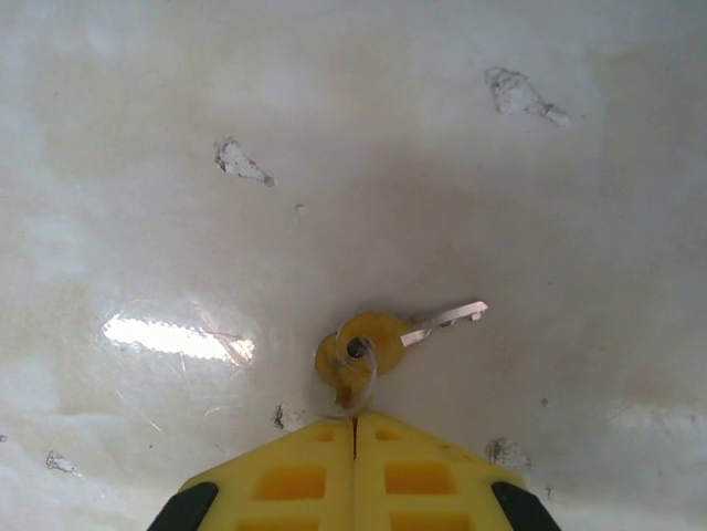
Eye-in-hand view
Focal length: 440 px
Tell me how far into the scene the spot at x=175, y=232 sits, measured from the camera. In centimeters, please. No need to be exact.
9
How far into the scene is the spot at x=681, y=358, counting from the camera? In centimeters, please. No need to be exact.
9
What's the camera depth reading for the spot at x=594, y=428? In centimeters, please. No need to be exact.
9
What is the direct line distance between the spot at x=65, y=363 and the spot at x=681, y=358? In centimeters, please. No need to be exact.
13
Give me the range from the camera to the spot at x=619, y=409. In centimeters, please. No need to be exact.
9
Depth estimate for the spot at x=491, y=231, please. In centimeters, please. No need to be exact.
8
